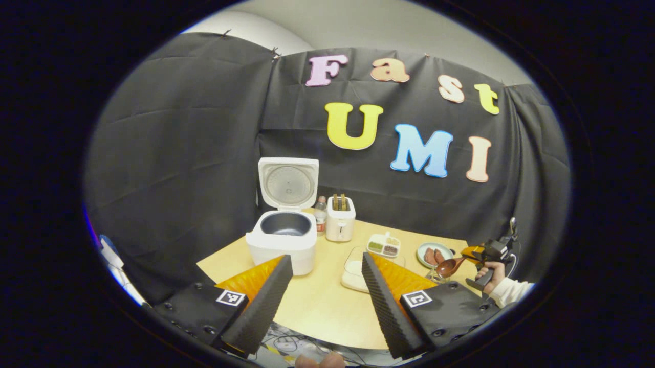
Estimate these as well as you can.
Compare the depth of the surface at (219,187) and the surface at (452,144). Which is farther? Answer in JSON. Answer: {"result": "surface at (219,187)"}
Compare the depth of the surface at (447,183) and the surface at (270,227). Which is farther? Answer in JSON. Answer: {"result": "surface at (447,183)"}
Compare the depth of the surface at (253,78) and the surface at (212,102). Which is farther? Answer in JSON. Answer: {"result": "surface at (253,78)"}
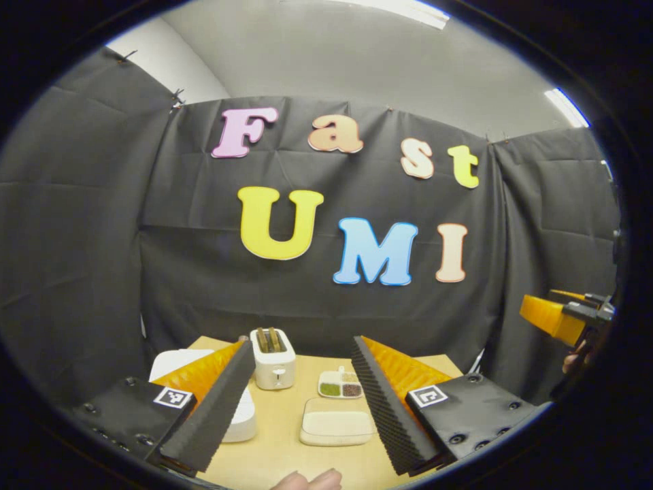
Compare the depth of the surface at (166,221) and the toaster @ (273,357). Which is farther? Answer in JSON. Answer: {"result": "surface at (166,221)"}
